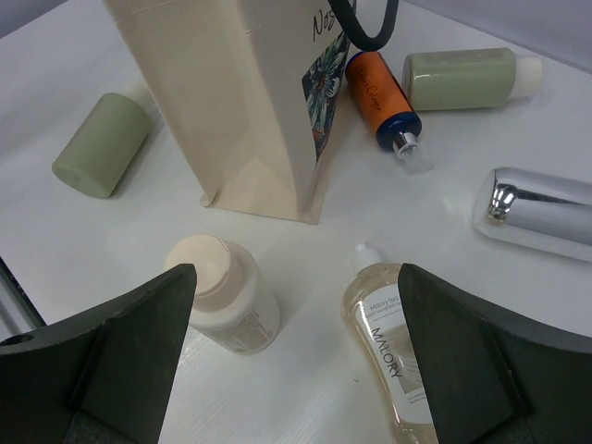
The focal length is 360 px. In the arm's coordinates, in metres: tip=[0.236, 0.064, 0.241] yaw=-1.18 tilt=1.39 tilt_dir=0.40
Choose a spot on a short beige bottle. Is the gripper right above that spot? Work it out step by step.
Short beige bottle: pixel (222, 296)
Spot straight below the gripper: (316, 363)
Offset right in the image ≈ -0.059 m
Offset up in the image ≈ 0.024 m
Image right, in the arm's axes = (cos(yaw), sin(yaw)) = (cos(-1.18), sin(-1.18)) = (0.381, -0.925)
Image up, in the arm's axes = (-sin(yaw), cos(yaw)) = (0.925, 0.381)
Move = offset right * image right + offset up * image up = -0.059 * (0.381, -0.925) + 0.024 * (0.925, 0.381) = (0.000, 0.064) m
New position = tip + move = (0.236, 0.064) + (0.000, 0.064) = (0.236, 0.128) m
Length of the move = sqrt(0.000^2 + 0.064^2) = 0.064 m
Lined up (within 0.02 m)? 0.064 >= 0.02, so no
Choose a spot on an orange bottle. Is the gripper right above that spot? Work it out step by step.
Orange bottle: pixel (375, 92)
Spot straight below the gripper: (316, 363)
Offset right in the image ≈ 0.083 m
Offset up in the image ≈ 0.306 m
Image right, in the arm's axes = (cos(yaw), sin(yaw)) = (cos(-1.18), sin(-1.18)) = (0.381, -0.925)
Image up, in the arm's axes = (-sin(yaw), cos(yaw)) = (0.925, 0.381)
Move = offset right * image right + offset up * image up = 0.083 * (0.381, -0.925) + 0.306 * (0.925, 0.381) = (0.315, 0.040) m
New position = tip + move = (0.236, 0.064) + (0.315, 0.040) = (0.551, 0.104) m
Length of the move = sqrt(0.315^2 + 0.040^2) = 0.318 m
Lined up (within 0.02 m)? 0.318 >= 0.02, so no
